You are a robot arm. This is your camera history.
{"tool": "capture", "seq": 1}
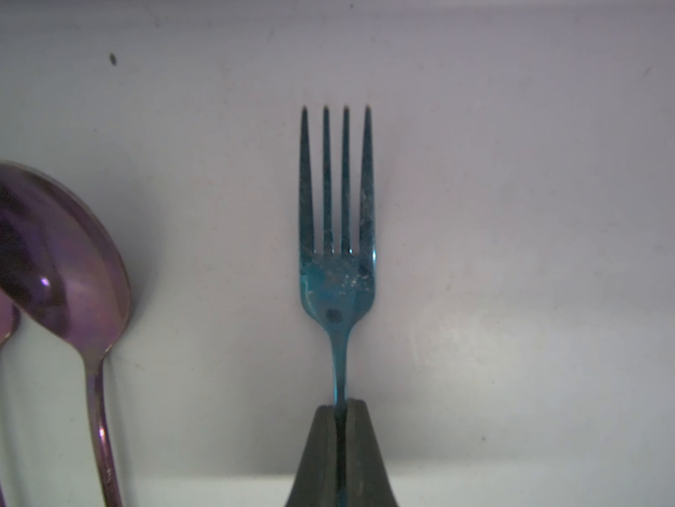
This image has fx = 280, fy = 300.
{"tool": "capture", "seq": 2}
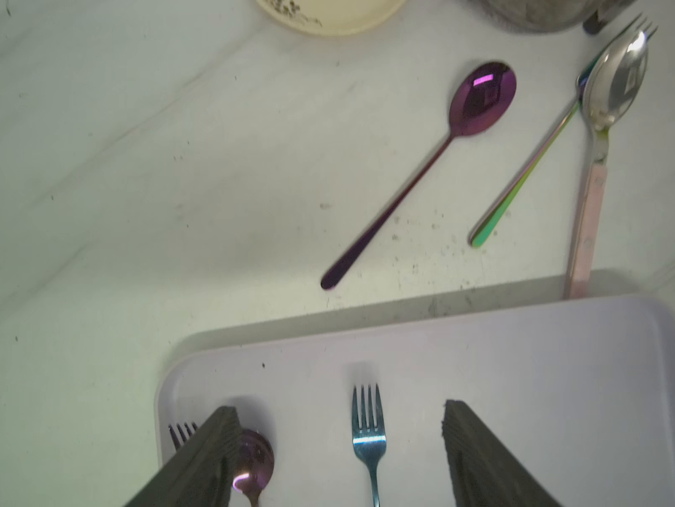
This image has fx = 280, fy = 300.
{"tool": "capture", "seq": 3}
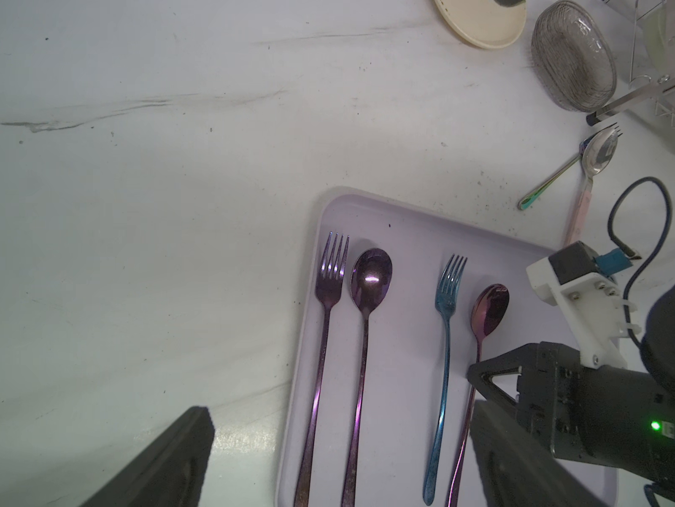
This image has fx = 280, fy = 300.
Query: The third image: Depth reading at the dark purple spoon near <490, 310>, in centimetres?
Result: ~29.0 centimeters
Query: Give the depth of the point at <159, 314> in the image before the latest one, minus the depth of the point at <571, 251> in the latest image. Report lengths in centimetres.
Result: -3.4 centimeters
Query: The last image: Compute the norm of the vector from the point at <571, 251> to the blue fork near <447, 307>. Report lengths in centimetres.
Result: ~10.7 centimeters
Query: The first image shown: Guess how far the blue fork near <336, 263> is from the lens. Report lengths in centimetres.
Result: ~8.4 centimeters
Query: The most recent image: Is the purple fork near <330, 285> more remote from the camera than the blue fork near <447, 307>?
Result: No
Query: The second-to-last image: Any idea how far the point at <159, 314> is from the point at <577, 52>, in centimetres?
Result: ~37.9 centimeters
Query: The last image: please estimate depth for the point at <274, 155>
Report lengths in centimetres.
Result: ~25.4 centimeters
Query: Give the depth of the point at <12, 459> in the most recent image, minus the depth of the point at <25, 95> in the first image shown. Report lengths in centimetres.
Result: 9.3 centimeters
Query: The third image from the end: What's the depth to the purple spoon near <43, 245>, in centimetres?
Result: ~7.3 centimeters
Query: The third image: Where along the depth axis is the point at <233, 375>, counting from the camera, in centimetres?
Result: ~22.0 centimeters
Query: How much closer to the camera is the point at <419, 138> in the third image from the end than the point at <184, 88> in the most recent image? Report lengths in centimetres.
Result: 14.9 centimeters
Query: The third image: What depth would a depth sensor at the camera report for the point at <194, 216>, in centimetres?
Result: ~22.4 centimeters
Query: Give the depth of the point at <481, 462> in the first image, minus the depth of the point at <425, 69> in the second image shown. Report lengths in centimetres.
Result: -12.8 centimeters
